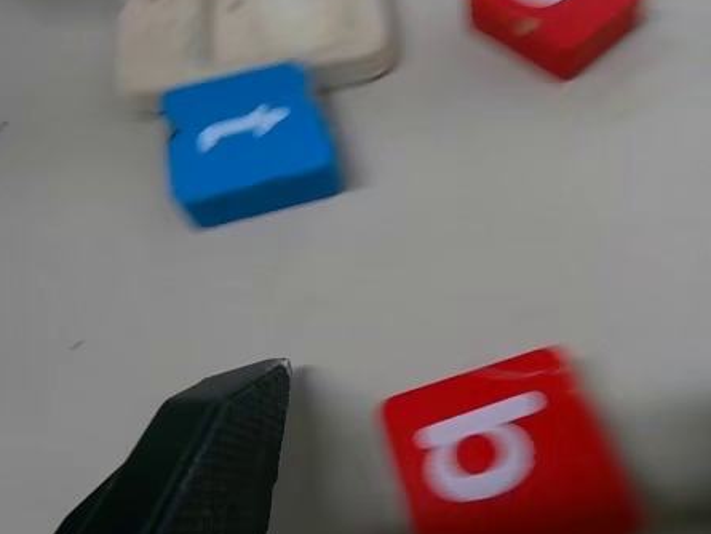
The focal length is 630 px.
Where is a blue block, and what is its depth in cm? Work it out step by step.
Location: (253, 149)
Opposite edges: (168, 163), (325, 124)
Size in pixels = sqrt((325 - 168)**2 + (163 - 124)**2) = 162 px
True size ~ 3.1 cm
Depth = focal length * true size / size in pixels = 630 * 3.1 / 162 = 12.1 cm
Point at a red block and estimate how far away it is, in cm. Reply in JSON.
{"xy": [558, 2], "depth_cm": 13.9}
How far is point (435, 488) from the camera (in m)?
0.093
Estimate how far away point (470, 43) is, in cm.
14.7
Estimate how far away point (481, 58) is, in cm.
14.4
